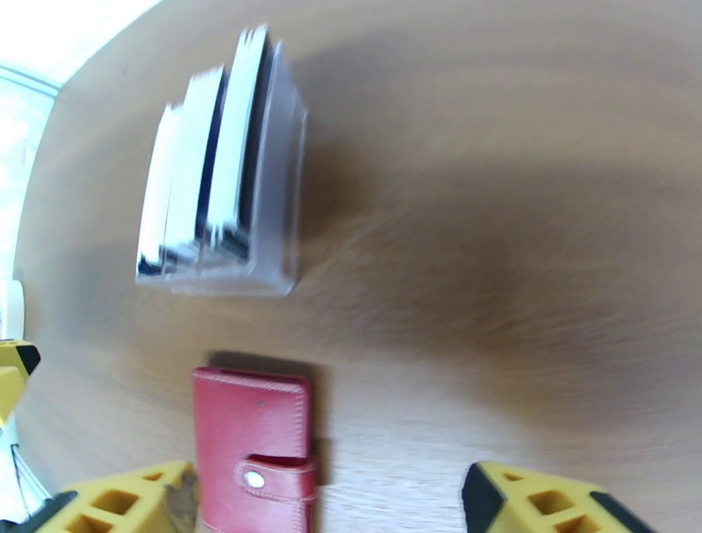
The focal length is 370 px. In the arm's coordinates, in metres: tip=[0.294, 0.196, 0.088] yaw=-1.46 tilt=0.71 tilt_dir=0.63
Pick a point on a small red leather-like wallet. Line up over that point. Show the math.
Small red leather-like wallet: pixel (252, 417)
Spot straight below the gripper: (420, 413)
Gap right in the picture ≈ -0.085 m
Gap up in the picture ≈ -0.007 m
Picture right, in the arm's axes = (cos(yaw), sin(yaw)) = (cos(-1.46), sin(-1.46)) = (0.111, -0.994)
Picture up, in the arm's axes = (-sin(yaw), cos(yaw)) = (0.994, 0.111)
Move = gap right * picture right + gap up * picture up = -0.085 * (0.111, -0.994) + (-0.007) * (0.994, 0.111) = (-0.016, 0.084) m
New position = tip + move = (0.294, 0.196) + (-0.016, 0.084) = (0.278, 0.280) m
Length of the move = sqrt((-0.016)^2 + 0.084^2) = 0.086 m
Lined up before the move (within 0.02 m)? 0.086 >= 0.02, so no
